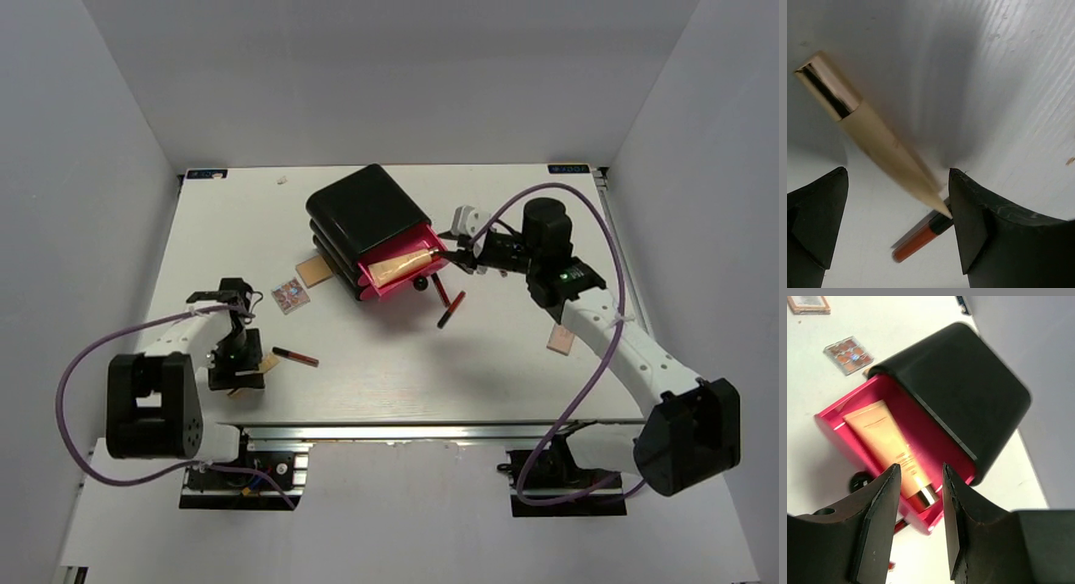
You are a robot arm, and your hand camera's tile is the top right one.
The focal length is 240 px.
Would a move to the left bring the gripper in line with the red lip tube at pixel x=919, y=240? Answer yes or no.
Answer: No.
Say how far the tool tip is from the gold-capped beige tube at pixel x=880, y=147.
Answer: 3.0 cm.
